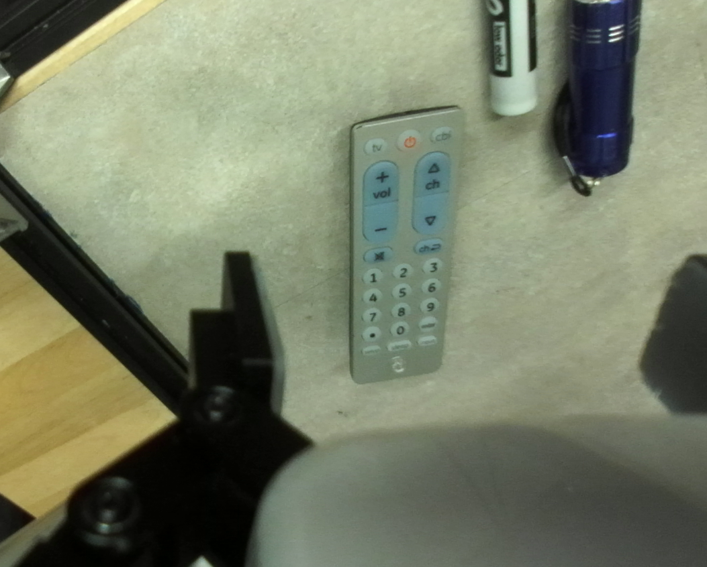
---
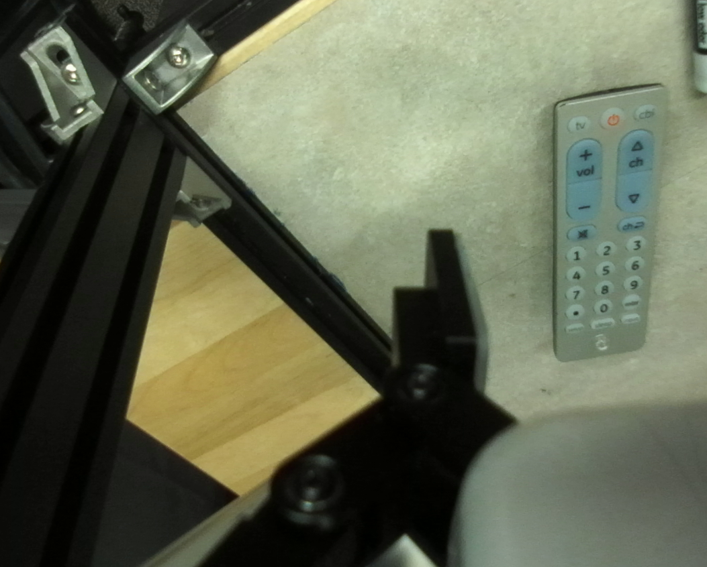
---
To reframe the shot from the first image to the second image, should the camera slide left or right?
Left.
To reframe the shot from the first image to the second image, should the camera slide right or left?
Left.
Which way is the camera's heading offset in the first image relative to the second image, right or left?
Right.
